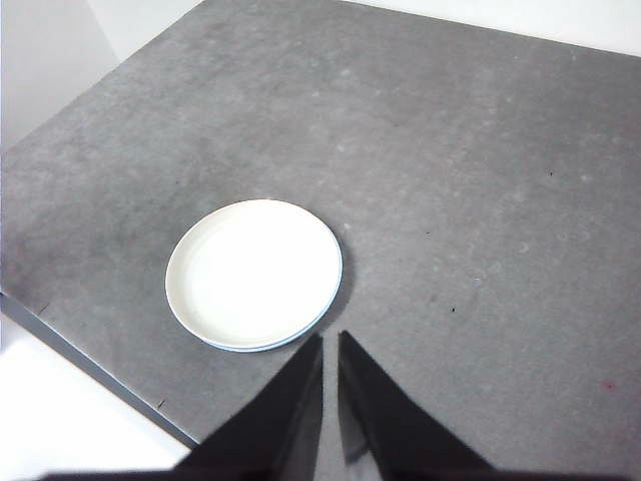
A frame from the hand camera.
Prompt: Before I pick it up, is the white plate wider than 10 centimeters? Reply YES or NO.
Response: YES

